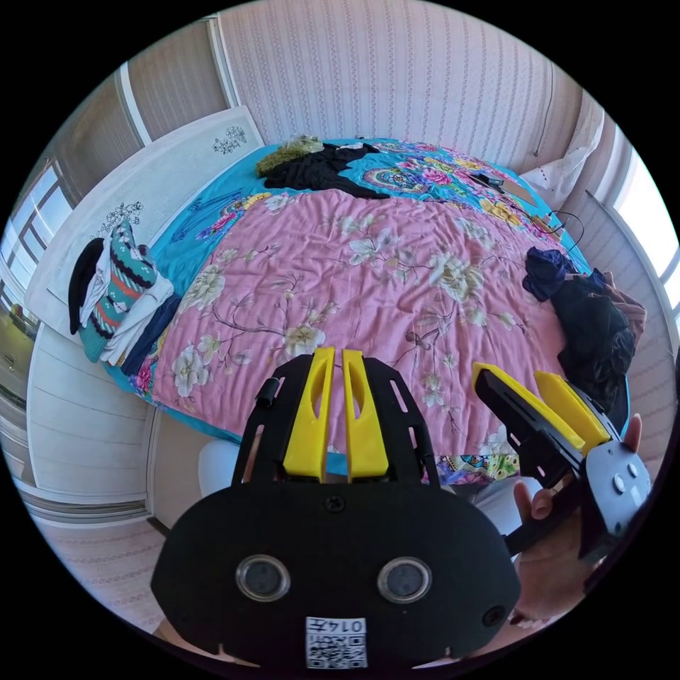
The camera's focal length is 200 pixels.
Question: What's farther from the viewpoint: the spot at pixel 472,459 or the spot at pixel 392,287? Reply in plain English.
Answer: In this photo, of the spot at pixel 472,459 and the spot at pixel 392,287, the more distant one is the spot at pixel 392,287.

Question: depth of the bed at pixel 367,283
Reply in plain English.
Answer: The distance between the lens and the bed at pixel 367,283 is 48.0 cm.

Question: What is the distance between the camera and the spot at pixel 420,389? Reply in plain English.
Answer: The distance between the lens and the spot at pixel 420,389 is 37.8 cm.

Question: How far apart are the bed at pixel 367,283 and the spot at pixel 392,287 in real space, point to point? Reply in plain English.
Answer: Measured in 3D, the distance from the bed at pixel 367,283 to the spot at pixel 392,287 is 6.3 cm.

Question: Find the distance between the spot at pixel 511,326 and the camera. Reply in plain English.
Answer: The spot at pixel 511,326 sits 40.5 cm from the camera.

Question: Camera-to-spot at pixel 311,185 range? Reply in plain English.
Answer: The distance from the camera to the spot at pixel 311,185 is 72.2 cm.

